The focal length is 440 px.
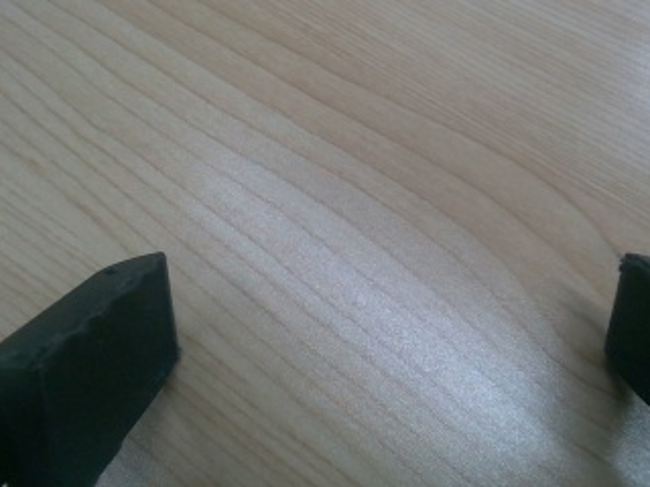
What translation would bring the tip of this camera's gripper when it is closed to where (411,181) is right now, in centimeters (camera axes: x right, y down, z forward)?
(0.7, -2.3, 0.3)

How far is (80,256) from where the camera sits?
0.363 feet

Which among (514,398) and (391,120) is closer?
(514,398)

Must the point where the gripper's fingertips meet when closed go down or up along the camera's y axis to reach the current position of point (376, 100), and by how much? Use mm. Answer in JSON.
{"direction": "up", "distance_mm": 48}

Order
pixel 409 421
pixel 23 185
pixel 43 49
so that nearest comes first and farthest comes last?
pixel 409 421, pixel 23 185, pixel 43 49

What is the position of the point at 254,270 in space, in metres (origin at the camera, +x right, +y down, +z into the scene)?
(-0.016, 0.007, 0.106)

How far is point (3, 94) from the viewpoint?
0.136 m

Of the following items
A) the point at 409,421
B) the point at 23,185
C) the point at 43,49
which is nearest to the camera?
the point at 409,421

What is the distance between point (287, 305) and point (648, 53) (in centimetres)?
13.5

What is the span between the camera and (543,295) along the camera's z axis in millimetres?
100

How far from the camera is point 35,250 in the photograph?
11.2 cm

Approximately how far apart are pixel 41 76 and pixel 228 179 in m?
0.073

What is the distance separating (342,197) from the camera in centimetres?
11.4

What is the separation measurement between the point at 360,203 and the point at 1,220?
91 mm

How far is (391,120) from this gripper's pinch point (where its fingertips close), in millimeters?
43

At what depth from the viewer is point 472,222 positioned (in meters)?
0.109

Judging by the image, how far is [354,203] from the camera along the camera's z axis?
0.113 metres

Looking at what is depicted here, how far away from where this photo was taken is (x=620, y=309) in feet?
0.252

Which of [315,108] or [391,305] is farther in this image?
[315,108]

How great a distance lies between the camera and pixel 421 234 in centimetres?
10.8

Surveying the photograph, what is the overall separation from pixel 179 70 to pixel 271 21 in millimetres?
34

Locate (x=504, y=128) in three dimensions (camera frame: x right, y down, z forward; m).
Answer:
(0.051, -0.032, 0.121)

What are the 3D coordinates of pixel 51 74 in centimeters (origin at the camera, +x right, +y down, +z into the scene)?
(-8.3, -5.2, 13.9)

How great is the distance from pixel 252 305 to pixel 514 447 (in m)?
0.063

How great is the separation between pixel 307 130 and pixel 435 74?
0.044 metres

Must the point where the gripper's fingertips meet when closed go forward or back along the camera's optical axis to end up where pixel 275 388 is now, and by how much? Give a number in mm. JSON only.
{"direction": "back", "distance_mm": 17}

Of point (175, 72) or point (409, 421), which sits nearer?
point (409, 421)
